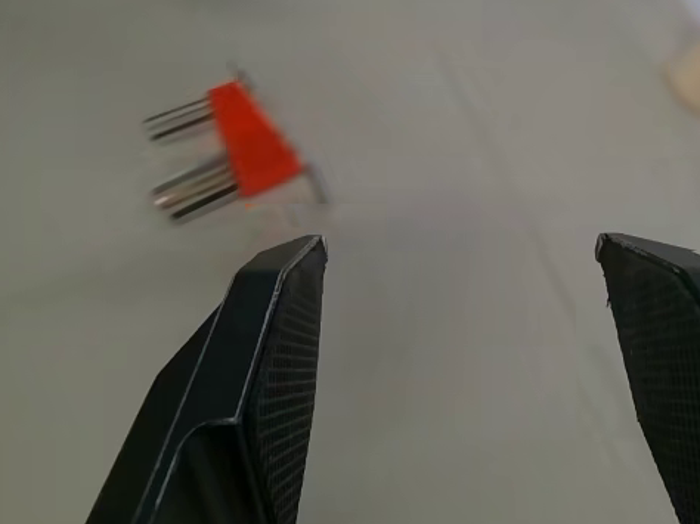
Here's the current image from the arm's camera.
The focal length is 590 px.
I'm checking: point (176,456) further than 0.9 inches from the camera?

yes

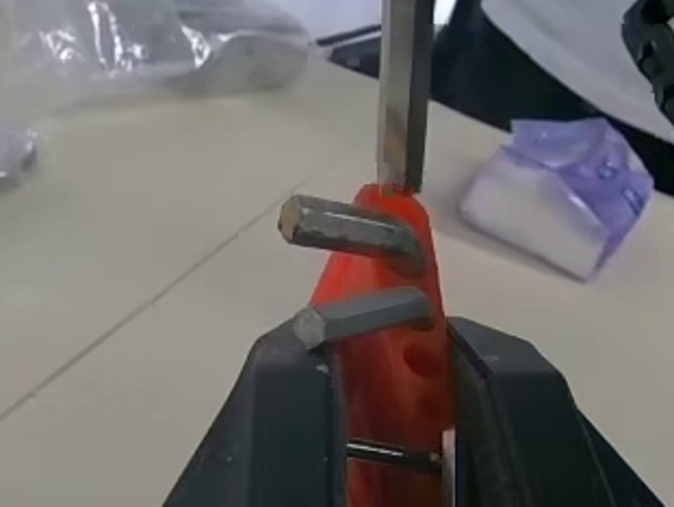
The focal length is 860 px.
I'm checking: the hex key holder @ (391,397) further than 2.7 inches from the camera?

yes

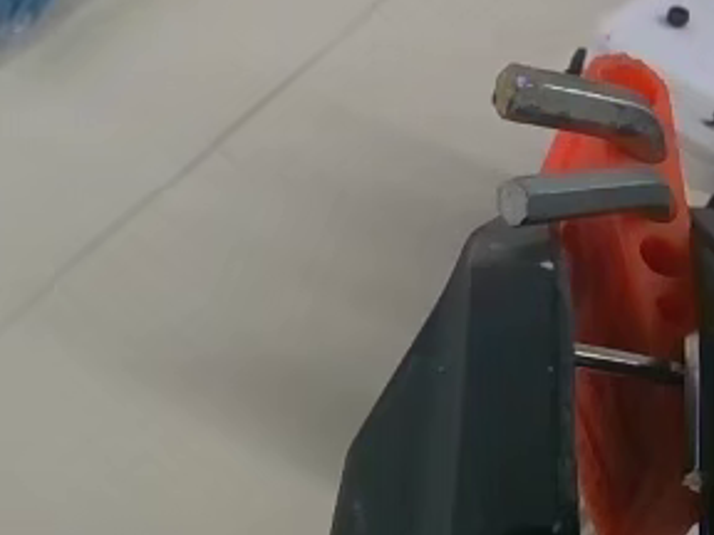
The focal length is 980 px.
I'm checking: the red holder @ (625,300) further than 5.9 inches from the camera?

no

